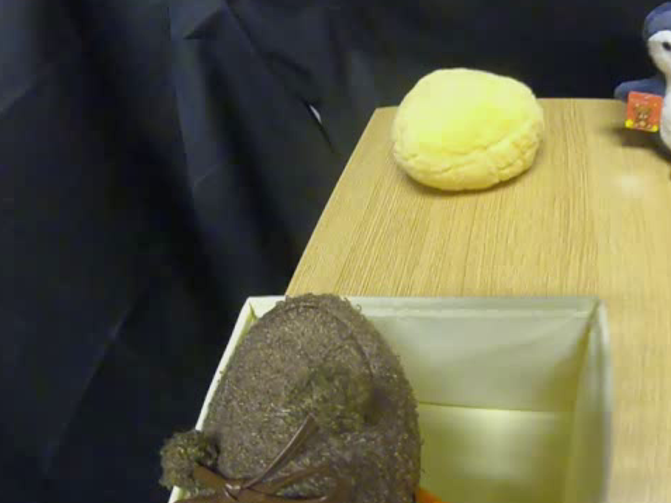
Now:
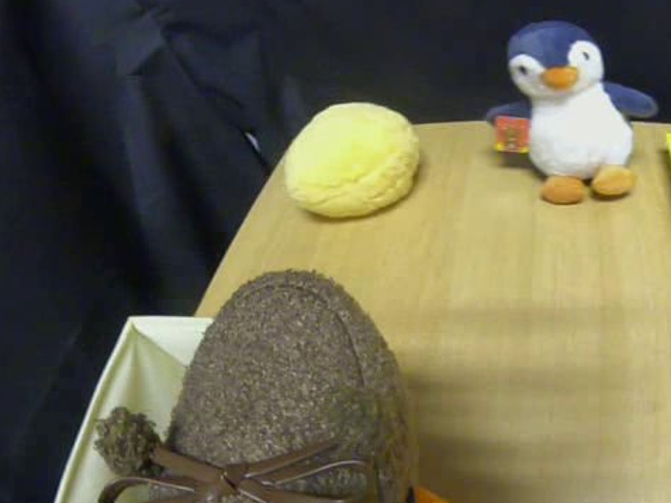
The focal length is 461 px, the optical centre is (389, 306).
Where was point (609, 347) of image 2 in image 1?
out of view
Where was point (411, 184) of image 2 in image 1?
[534, 158]
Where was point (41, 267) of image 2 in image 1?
[83, 245]
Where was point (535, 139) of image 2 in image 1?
[669, 118]
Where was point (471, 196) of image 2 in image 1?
[598, 174]
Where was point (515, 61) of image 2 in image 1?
[657, 36]
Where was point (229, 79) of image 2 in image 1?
[297, 47]
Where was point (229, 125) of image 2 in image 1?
[293, 97]
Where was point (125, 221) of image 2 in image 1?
[176, 198]
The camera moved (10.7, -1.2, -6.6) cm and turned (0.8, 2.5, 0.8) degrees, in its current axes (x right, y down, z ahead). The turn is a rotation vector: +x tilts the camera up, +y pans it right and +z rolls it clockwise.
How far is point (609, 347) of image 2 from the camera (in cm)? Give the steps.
Match in image 1: out of view, so can't triangulate
Depth by eye ≈ 37.2 cm
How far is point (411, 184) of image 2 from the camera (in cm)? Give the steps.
Match in image 1: (534, 158)
Lens distortion: too large to triangulate
Depth by eye ≈ 53.6 cm
